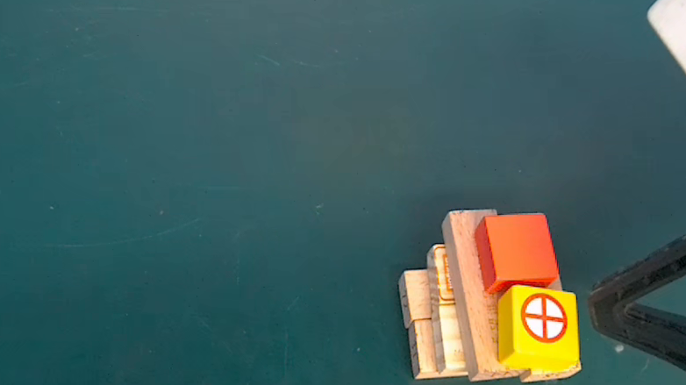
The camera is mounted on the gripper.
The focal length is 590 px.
How much is the width of the yellow cube?
Answer: Close to 1.4 inches.
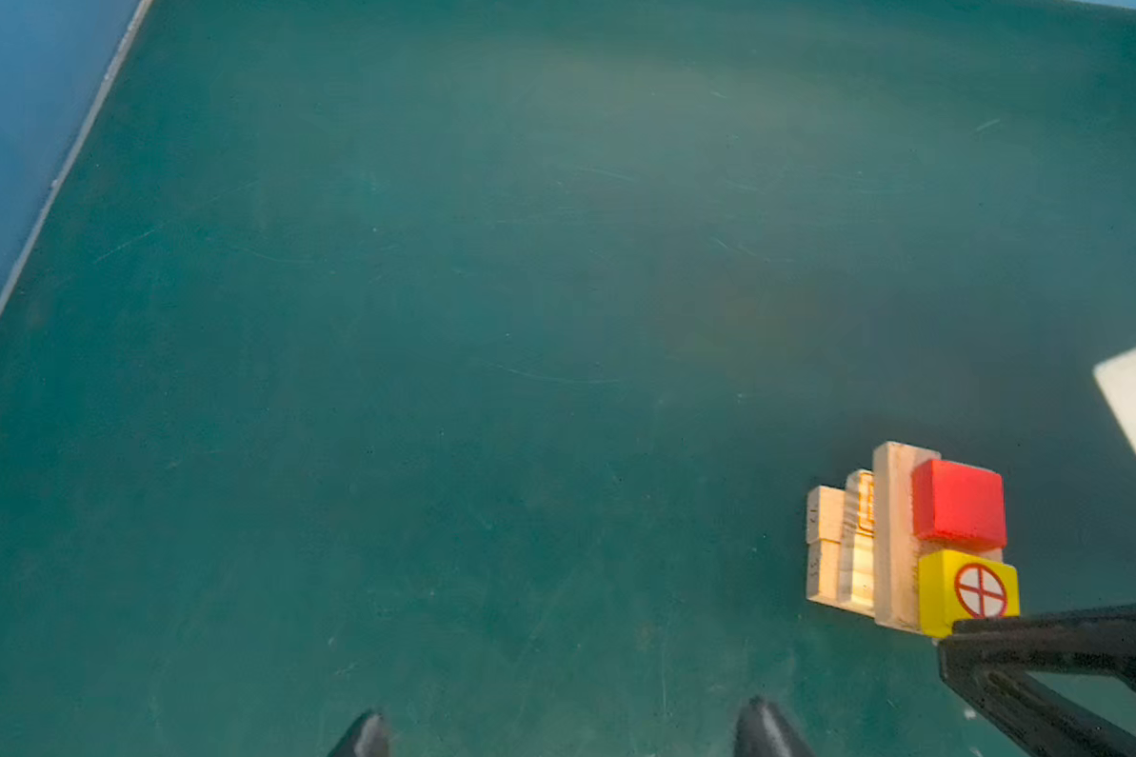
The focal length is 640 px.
How much is the width of the red cube at (957, 496)?
Answer: Close to 1.4 inches.
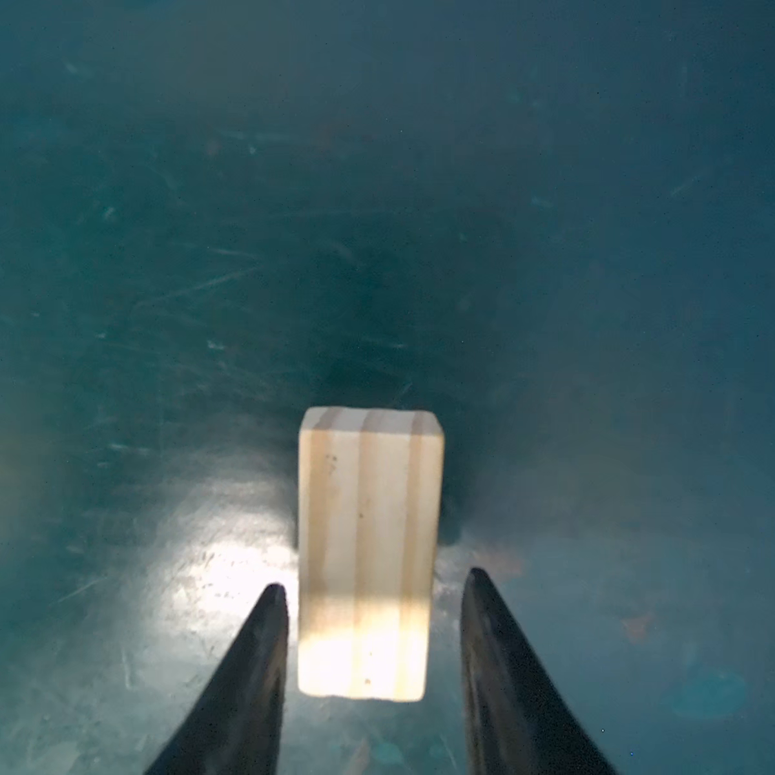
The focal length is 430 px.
How much is the width of the pale tan rectangular wooden plank?
Answer: Close to 1.1 inches.
